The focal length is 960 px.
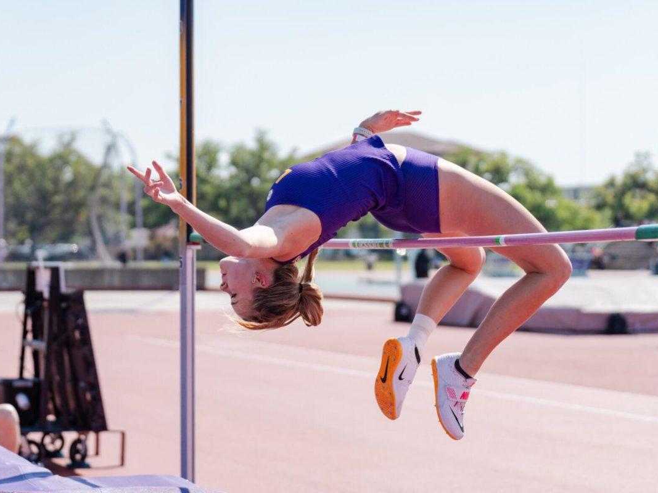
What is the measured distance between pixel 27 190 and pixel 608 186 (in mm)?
49087

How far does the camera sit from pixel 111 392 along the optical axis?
9.41 metres

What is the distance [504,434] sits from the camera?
731 cm

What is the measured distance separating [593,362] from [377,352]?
2914mm

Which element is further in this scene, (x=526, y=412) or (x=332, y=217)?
(x=526, y=412)

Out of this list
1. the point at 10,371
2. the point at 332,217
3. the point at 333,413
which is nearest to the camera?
the point at 332,217

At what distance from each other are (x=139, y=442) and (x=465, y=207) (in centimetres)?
433

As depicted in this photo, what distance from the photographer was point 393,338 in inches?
157

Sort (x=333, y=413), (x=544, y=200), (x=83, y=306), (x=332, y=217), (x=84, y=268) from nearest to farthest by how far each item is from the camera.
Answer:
(x=332, y=217), (x=83, y=306), (x=333, y=413), (x=84, y=268), (x=544, y=200)

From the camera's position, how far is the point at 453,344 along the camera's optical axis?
14144 mm

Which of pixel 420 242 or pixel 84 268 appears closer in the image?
pixel 420 242

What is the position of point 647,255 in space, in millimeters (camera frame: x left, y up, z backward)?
(-16445, -462, -49882)

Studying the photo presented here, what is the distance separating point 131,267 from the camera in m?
29.3

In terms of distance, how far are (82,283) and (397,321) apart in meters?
14.2

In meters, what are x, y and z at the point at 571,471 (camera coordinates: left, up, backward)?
(-1.54, -1.43, -6.13)

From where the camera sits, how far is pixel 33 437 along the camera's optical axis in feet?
24.9

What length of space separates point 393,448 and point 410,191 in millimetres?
3725

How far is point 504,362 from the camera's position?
12076 mm

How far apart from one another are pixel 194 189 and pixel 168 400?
4904 mm

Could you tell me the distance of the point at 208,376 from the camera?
10.6 metres

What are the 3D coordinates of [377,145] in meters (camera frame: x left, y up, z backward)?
(-0.18, 0.37, -3.51)

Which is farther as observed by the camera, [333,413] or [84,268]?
[84,268]

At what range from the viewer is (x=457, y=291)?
13.2ft
